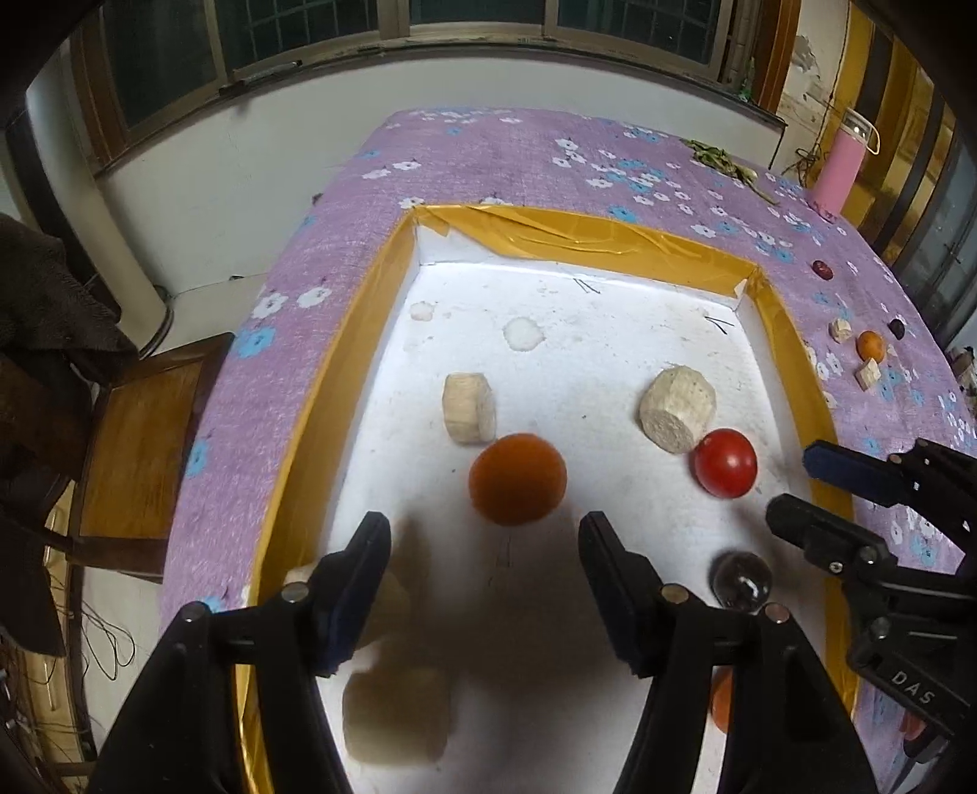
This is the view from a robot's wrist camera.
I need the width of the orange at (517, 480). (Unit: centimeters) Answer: About 3.4 cm across.
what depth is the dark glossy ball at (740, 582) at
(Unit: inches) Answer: Approximately 4.3 in.
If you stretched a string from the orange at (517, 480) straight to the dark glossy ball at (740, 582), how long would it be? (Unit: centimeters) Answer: Close to 9.8 cm.
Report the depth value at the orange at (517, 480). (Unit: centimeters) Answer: Maybe 11.9 cm.
